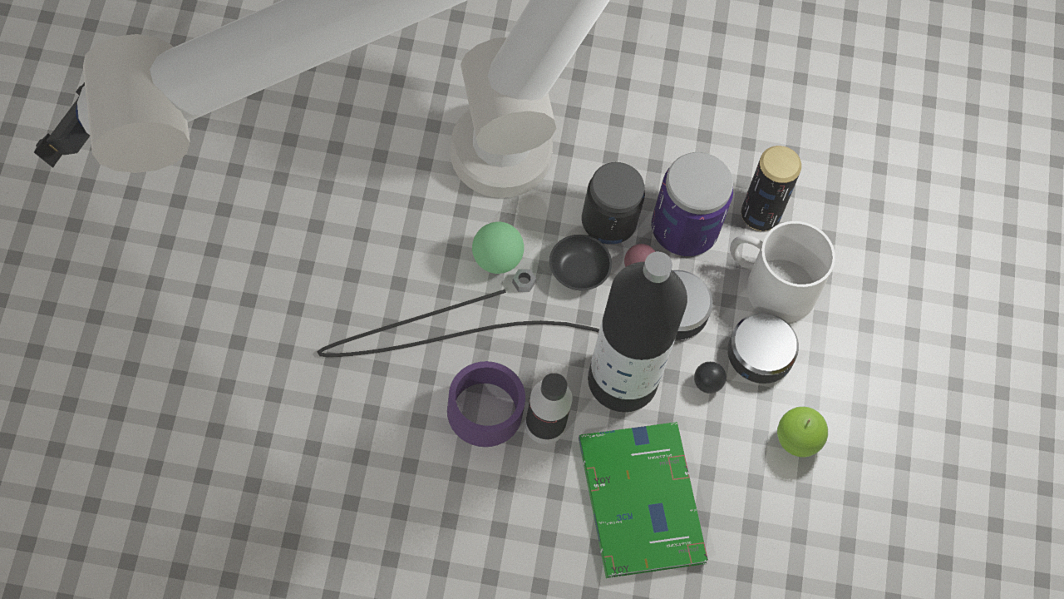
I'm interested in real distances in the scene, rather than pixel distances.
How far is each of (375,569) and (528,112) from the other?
57.3 cm

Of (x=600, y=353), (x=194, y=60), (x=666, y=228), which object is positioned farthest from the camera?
(x=666, y=228)

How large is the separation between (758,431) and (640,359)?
229mm

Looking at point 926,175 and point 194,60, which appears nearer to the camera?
point 194,60

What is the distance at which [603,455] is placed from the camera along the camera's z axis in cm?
221.5

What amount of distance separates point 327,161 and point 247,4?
0.268 meters

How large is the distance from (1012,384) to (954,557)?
0.251 m

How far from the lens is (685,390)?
227.5cm

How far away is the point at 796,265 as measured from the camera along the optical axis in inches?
92.99

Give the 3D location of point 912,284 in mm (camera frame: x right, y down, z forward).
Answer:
(491, -19, 2368)

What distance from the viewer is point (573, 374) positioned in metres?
2.273

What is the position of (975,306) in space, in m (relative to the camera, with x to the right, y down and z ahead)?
(0.571, 0.009, 2.361)

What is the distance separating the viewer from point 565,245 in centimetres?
233.6

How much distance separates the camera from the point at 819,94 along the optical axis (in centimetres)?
248.7

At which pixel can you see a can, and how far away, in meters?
(763,348), 2.271 meters

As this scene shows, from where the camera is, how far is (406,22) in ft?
6.351

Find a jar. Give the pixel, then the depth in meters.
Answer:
(613, 203), 2.275 meters

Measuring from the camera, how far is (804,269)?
2360mm

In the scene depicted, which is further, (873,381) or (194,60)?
(873,381)
